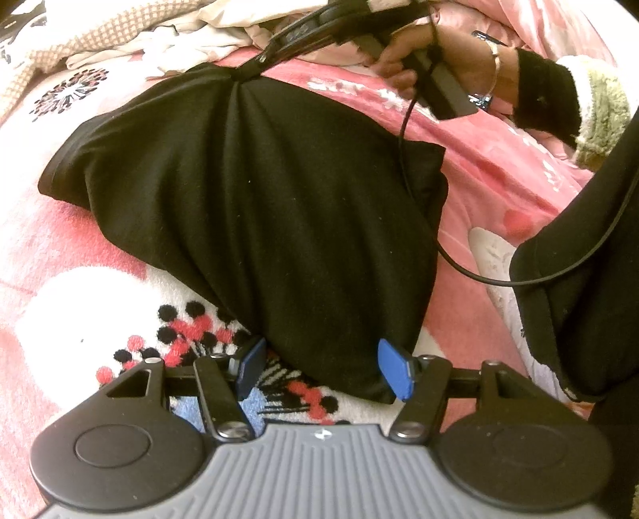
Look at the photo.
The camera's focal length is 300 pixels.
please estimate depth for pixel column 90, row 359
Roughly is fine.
12 centimeters or so.
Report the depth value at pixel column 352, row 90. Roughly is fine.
Looks like 30 centimeters.
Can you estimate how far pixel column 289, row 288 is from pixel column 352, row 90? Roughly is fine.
I'd say 27 centimeters.
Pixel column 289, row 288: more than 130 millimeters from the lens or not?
yes
